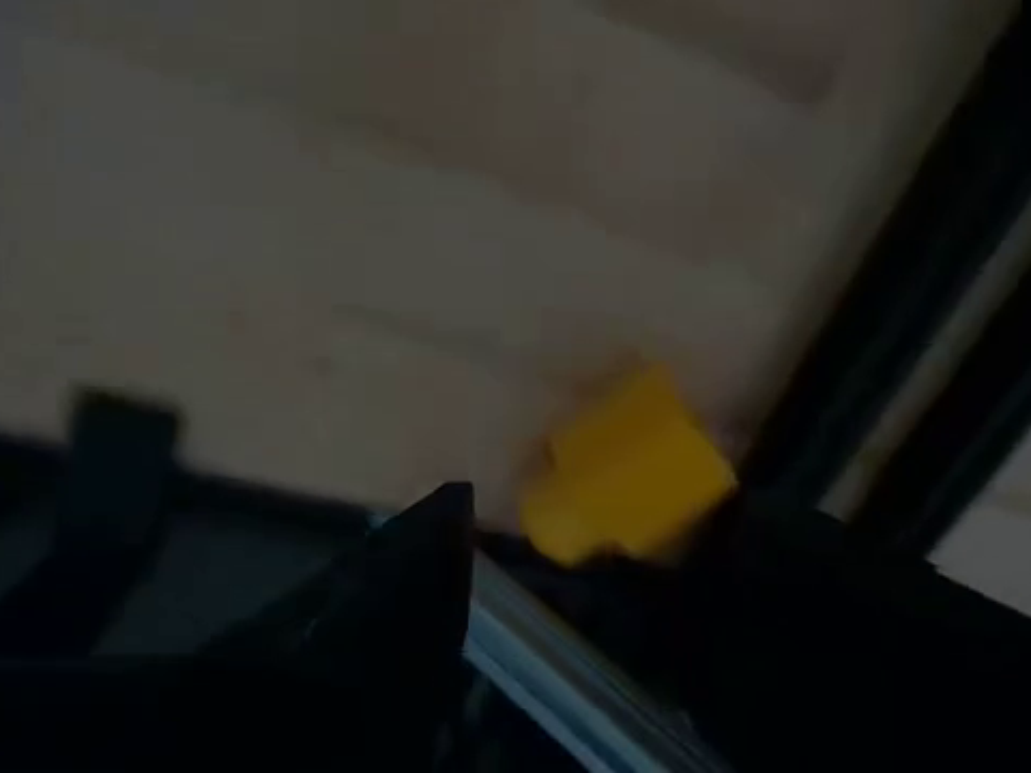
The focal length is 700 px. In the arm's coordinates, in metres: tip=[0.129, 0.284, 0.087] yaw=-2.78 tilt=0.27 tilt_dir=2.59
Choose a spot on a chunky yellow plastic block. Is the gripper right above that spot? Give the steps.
Chunky yellow plastic block: pixel (639, 475)
Going straight down, the gripper lands at: (526, 274)
Gap right in the image ~ 0.027 m
Gap up in the image ~ -0.049 m
Image right, in the arm's axes = (cos(yaw), sin(yaw)) = (cos(-2.78), sin(-2.78)) = (-0.935, -0.354)
Image up, in the arm's axes = (-sin(yaw), cos(yaw)) = (0.354, -0.935)
Move = gap right * image right + gap up * image up = 0.027 * (-0.935, -0.354) + (-0.049) * (0.354, -0.935) = (-0.043, 0.036) m
New position = tip + move = (0.129, 0.284) + (-0.043, 0.036) = (0.086, 0.320) m
Distance to move = sqrt((-0.043)**2 + 0.036**2) = 0.056 m
Lined up (within 0.02 m)? 0.056 >= 0.02, so no
